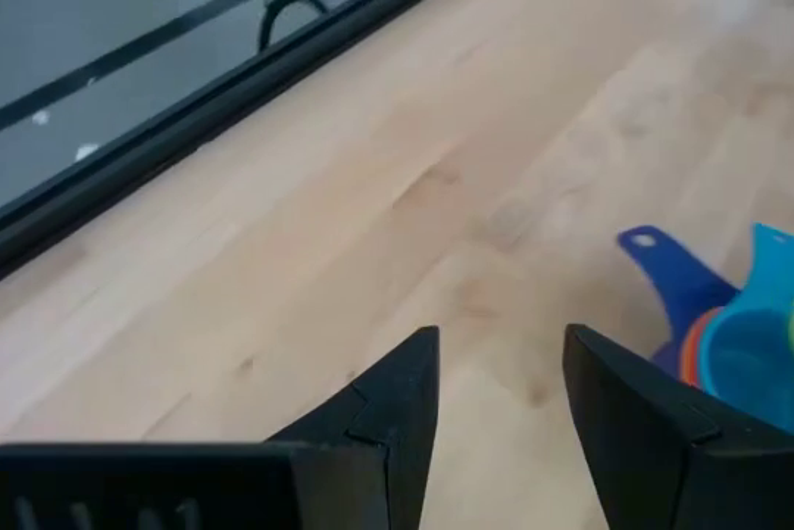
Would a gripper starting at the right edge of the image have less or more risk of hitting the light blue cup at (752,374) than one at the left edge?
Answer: more
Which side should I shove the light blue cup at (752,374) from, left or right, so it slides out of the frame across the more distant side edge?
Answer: right
